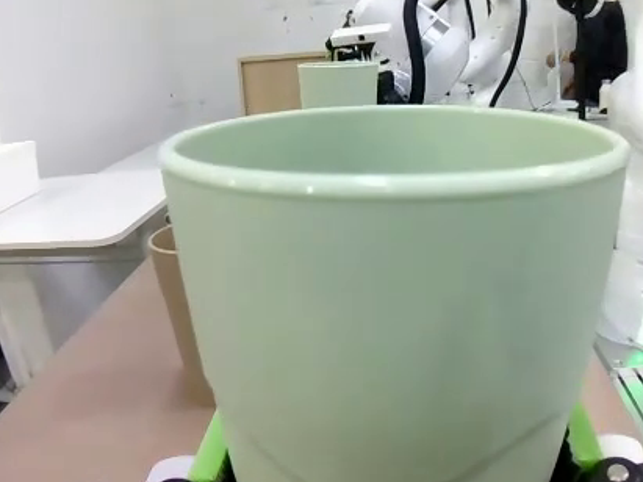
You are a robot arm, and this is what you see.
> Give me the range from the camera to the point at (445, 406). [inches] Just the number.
2.9
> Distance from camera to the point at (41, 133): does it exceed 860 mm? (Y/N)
Y
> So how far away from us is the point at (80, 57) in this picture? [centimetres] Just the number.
226.3
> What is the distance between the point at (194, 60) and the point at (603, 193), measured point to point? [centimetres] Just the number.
361.7
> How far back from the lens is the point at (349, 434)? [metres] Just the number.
0.077
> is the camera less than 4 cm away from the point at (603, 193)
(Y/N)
N
